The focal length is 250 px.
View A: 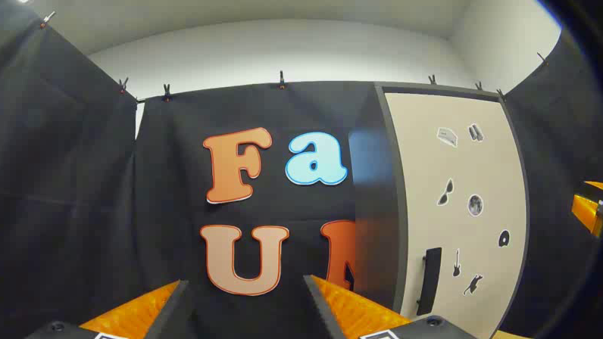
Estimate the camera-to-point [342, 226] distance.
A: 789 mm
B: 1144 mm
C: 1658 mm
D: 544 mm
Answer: A
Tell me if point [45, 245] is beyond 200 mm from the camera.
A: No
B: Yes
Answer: B
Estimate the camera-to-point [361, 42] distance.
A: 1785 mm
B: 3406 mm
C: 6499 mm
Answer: A
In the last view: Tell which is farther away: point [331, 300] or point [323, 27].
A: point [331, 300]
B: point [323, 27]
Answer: B
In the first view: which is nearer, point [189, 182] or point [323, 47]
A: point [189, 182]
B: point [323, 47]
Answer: A
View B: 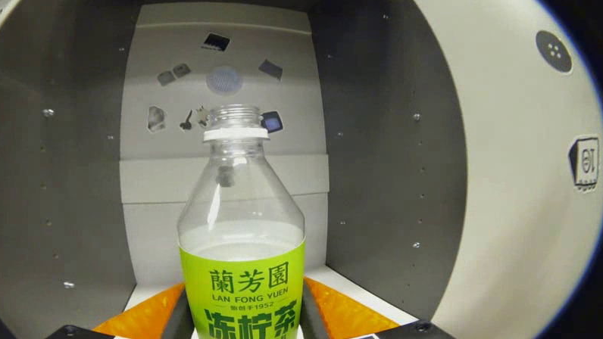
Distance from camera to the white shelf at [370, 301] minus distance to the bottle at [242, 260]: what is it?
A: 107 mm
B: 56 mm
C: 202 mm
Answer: C
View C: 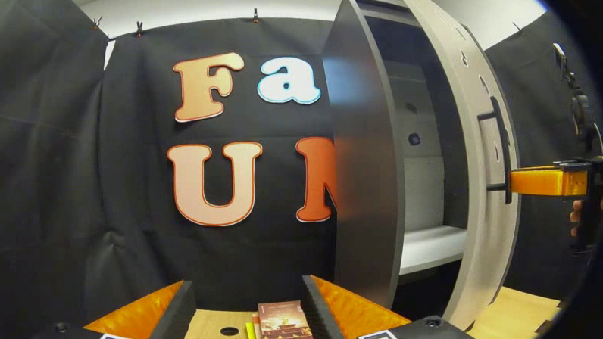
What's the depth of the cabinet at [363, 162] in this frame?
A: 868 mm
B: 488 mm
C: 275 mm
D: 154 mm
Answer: B
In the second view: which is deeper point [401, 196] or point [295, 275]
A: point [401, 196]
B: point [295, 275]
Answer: A
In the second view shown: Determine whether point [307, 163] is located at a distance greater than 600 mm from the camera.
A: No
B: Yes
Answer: A
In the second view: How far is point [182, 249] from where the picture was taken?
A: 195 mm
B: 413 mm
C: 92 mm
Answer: C
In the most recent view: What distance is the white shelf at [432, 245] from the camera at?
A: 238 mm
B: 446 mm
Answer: B
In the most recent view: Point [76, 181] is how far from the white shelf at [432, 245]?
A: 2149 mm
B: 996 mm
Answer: B
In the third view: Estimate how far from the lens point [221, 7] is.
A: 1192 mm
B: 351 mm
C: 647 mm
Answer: A
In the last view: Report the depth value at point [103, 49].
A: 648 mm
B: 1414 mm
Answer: A
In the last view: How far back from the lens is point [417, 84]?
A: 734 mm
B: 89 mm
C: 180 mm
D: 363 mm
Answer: A
